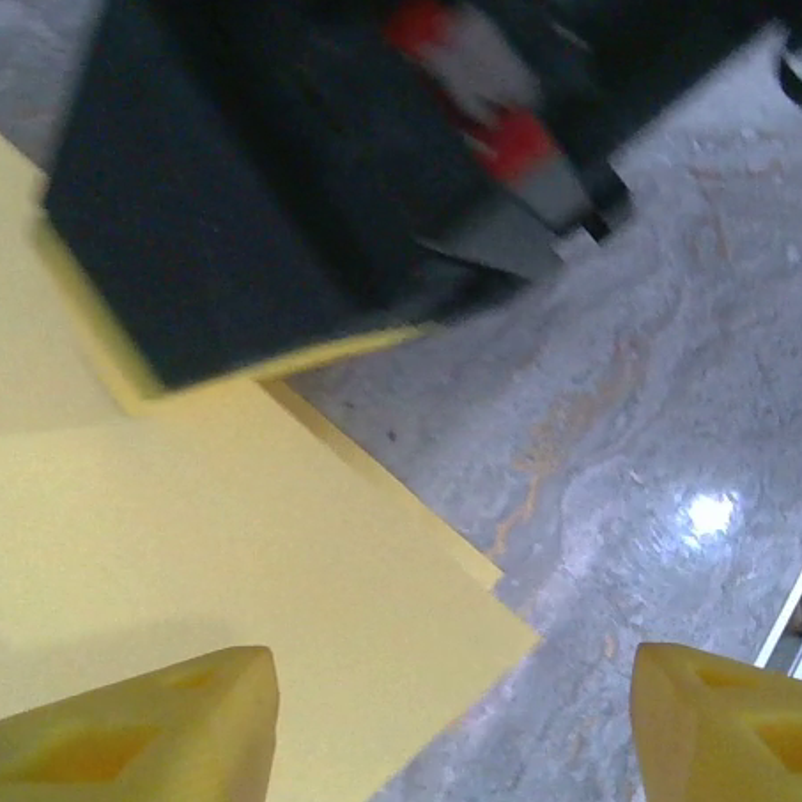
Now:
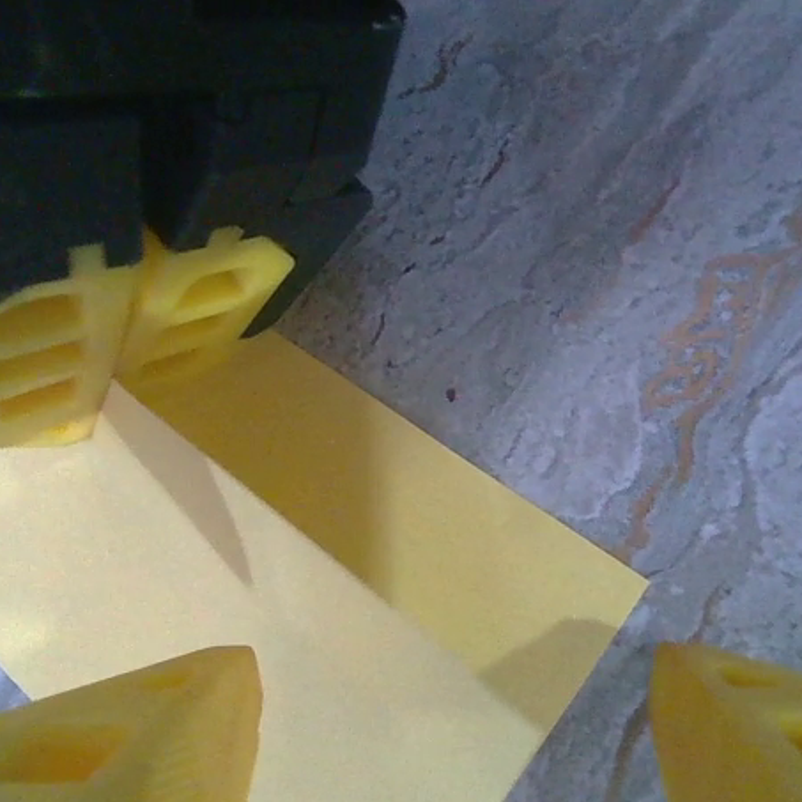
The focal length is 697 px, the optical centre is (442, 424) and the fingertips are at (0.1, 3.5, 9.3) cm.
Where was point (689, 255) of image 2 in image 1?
[547, 386]
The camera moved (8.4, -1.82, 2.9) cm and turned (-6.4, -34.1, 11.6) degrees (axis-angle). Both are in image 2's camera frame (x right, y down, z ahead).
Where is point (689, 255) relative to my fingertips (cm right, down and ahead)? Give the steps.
Match in image 1: (547, 386)
Lens distortion: small
Without the rotation = (547, 386) rotated by (6.4, 34.1, -11.6) degrees = (1063, 197)
Parallax in x = 1063 - 689 = 374 px
Pixels from centre = 1063 - 442 = 621 px
Depth = (focal length * move right - pixels from centre * move ahead) / parallax = (697 * 8.4 - 621 * 2.9) / 374 = (5854.8 - 1800.9) / 374 = 4053.9 / 374 = 10.8 cm
Right of the camera = (x - centre x) * depth / focal length = (689 - 442) * 10.8 / 697 = 3.8 cm
Down from the camera = (y - centre y) * depth / focal length = (255 - 424) * 10.8 / 697 = -2.6 cm
Offset = (right, down, depth) - fingertips = (3.8, -2.6, 10.8) - (0.1, 3.5, 9.3) = (3.7, -6.1, 1.5) cm
Between the fingers? no
